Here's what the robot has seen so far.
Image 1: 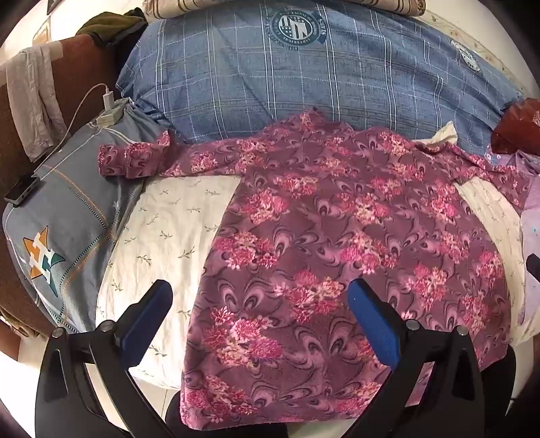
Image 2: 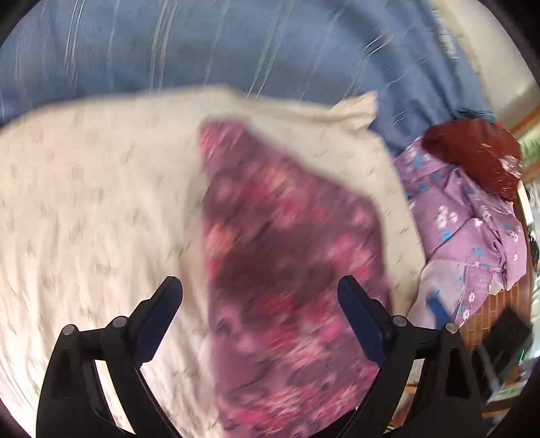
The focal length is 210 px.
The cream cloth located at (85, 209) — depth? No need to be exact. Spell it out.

Seventeen centimetres.

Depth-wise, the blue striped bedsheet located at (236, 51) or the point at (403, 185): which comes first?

The blue striped bedsheet located at (236, 51).

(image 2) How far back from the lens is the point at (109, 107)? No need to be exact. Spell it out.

Twenty-one centimetres.

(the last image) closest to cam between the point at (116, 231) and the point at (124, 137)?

The point at (116, 231).

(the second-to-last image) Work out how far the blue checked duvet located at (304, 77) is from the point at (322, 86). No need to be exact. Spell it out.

Five centimetres.

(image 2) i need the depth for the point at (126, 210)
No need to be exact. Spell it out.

Nineteen centimetres.

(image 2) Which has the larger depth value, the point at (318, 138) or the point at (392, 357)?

The point at (318, 138).

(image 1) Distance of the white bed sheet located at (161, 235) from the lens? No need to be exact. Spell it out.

Twenty-eight centimetres.

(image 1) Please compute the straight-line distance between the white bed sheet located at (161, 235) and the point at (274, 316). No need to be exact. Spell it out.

Twenty centimetres.

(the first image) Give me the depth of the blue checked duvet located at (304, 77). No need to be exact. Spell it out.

Forty centimetres.

